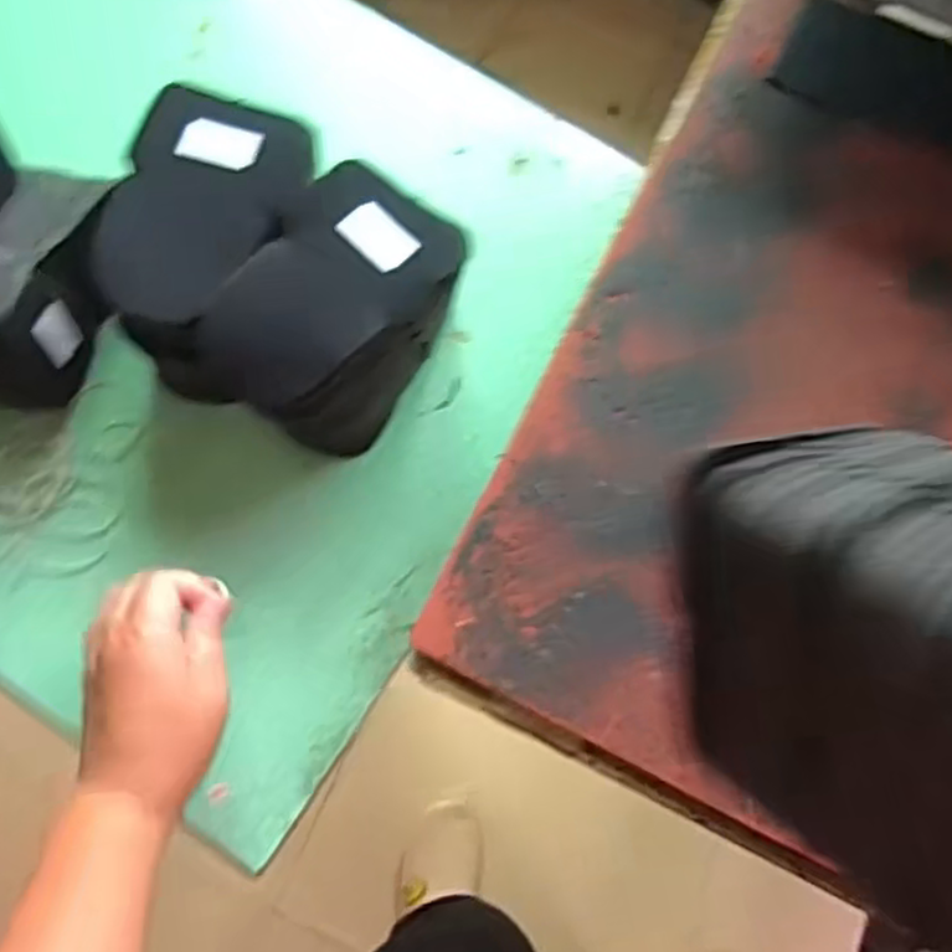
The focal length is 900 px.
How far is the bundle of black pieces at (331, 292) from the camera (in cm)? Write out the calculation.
Edge pixels: (402, 191), (264, 419)
True size ~ 16.2 cm
Size in pixels = sqrt((402 - 264)**2 + (419 - 191)**2) = 267 px
Distance = focal length * true size / size in pixels = 900 * 16.2 / 267 = 54.6 cm
